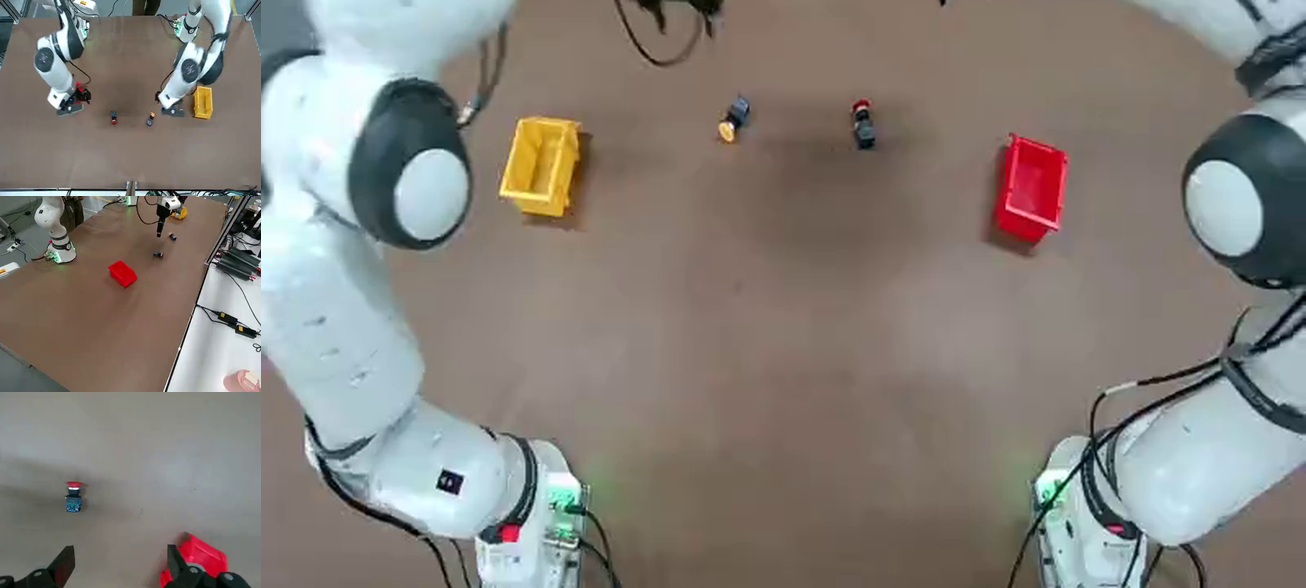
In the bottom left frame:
Measure how far the red box at column 195, row 559 and the red-capped bottle at column 73, row 497 are from each other. Tell me briefly.
Answer: It's about 35.5 centimetres.
Tell me the distance between the camera and the red-capped bottle at column 73, row 497. Tell me briefly.
Answer: Roughly 40.6 centimetres from the viewpoint.
Say whether the red box at column 195, row 559 is located less than 50 centimetres from the camera that shot this. (yes/no)
Answer: yes
Distance from the spot at column 129, row 465 to the spot at column 74, row 574? Tell me briefly.
Answer: 34.4 centimetres or so.
How much is the distance from the spot at column 59, row 498 to the spot at column 169, row 525? Tell me briefly.
Answer: I'd say 31.2 centimetres.
Has the spot at column 129, row 465 got more than 17 centimetres of space between it and the camera? (yes/no)
Answer: yes
camera to the spot at column 154, row 408 distance pls
Tell me briefly.
Answer: Approximately 41.0 centimetres.
Measure the spot at column 180, row 463 to the spot at column 186, row 478, straight line. Tell me briefly.
Answer: Somewhere around 4.3 centimetres.
